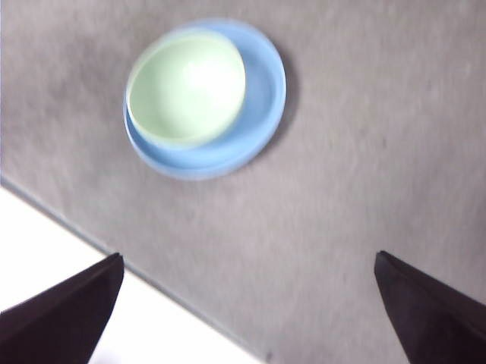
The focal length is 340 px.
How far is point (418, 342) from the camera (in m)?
0.097
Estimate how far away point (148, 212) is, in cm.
40.8
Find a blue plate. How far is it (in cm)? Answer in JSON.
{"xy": [216, 158], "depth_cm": 39.8}
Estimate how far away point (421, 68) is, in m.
0.377
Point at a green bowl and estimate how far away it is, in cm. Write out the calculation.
Location: (186, 85)
Edge pixels: (185, 30), (185, 146)
Apparent size = 146 - 30 = 116 px
Physical size: about 13.7 cm
Depth = focal length * physical size / apparent size = 340 * 13.7 / 116 = 40.2 cm
